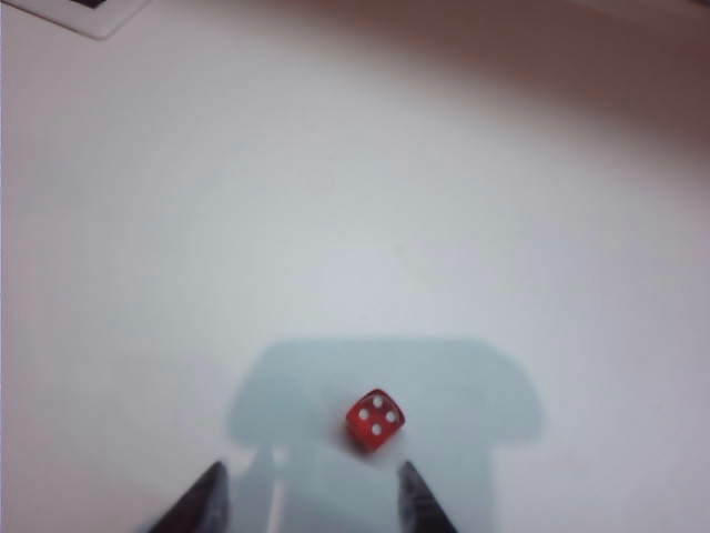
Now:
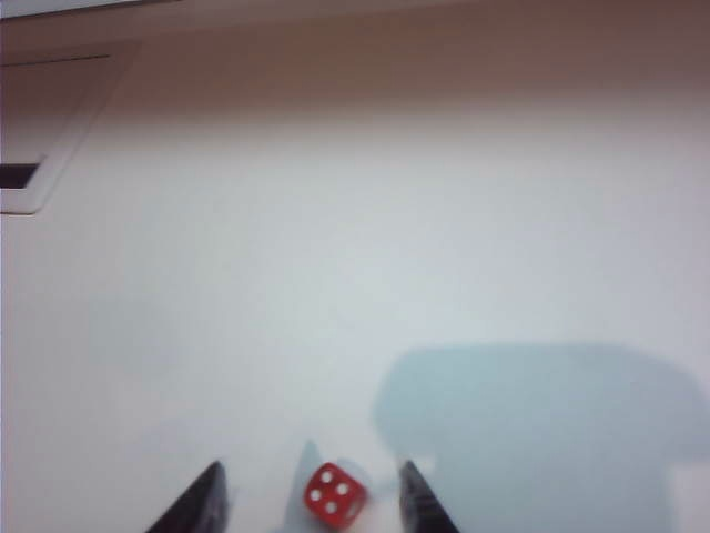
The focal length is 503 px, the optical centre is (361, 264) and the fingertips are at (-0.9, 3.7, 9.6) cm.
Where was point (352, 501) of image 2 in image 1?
[394, 430]
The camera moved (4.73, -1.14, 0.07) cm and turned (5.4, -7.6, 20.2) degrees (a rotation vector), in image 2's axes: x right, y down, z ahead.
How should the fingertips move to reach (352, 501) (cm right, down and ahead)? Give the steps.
In image 1: (394, 430)
Lens distortion: small
Corrected for the turn = (394, 430) rotated by (-5.4, 7.6, -20.2) degrees = (531, 453)
Shift in x = 531 - 352 = 179 px
Pixels from centre = 531 - 361 = 170 px
Depth = (focal length * move right - pixels from centre * move ahead) / shift = (503 * 4.73 - 170 * 0.07) / 179 = (2379.19 - 11.9) / 179 = 2367.29 / 179 = 13.2 cm
Right of the camera = (x - centre x) * depth / focal length = (352 - 361) * 13.2 / 503 = -0.2 cm
Down from the camera = (y - centre y) * depth / focal length = (501 - 264) * 13.2 / 503 = 6.2 cm
Offset = (right, down, depth) - fingertips = (-0.2, 6.2, 13.2) - (-0.9, 3.7, 9.6) = (0.7, 2.5, 3.6) cm
Between the fingers? no
